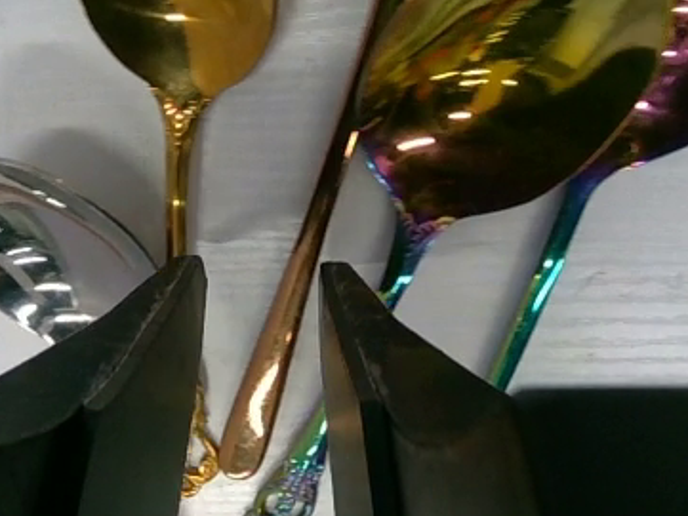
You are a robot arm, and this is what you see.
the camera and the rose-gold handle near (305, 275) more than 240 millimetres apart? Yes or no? No
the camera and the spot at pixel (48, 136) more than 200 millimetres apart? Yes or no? No
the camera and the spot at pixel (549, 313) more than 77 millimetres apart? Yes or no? Yes
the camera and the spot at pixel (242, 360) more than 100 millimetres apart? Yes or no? Yes
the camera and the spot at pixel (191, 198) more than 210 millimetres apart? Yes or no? No
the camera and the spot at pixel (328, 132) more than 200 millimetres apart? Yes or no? No
